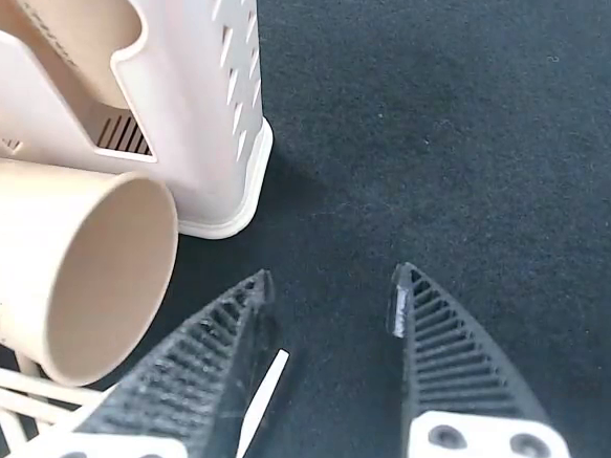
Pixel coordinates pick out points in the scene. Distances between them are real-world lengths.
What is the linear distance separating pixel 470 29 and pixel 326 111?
9.6 centimetres

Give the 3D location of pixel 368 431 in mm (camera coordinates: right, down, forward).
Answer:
(23, 74, 177)

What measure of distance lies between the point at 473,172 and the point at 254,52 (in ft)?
0.382

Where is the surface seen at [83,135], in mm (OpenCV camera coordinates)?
(-72, -30, 156)

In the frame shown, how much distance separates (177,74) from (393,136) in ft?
0.433

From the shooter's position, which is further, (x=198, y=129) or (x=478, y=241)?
(x=478, y=241)

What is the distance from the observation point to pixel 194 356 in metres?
0.101

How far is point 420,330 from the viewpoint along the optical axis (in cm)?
10.8

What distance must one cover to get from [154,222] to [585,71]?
227 mm

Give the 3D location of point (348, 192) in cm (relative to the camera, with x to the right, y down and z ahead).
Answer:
(2.0, -1.7, 21.9)

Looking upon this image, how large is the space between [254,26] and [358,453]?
0.506 ft

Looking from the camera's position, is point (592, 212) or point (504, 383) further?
point (592, 212)

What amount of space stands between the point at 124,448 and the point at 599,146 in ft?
0.786

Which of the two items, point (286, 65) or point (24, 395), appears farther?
point (286, 65)

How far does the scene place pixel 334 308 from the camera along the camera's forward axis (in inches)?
7.71

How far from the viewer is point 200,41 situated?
12.0 centimetres

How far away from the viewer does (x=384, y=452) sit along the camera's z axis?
17.4 cm

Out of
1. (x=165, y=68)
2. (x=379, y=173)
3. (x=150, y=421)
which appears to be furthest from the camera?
(x=379, y=173)

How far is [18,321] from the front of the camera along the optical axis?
13.0 centimetres

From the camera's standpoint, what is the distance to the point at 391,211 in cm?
21.4

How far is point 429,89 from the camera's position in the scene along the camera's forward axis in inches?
9.55

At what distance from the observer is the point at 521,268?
203 mm

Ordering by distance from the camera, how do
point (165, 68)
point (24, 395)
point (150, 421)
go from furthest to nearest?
point (24, 395), point (165, 68), point (150, 421)
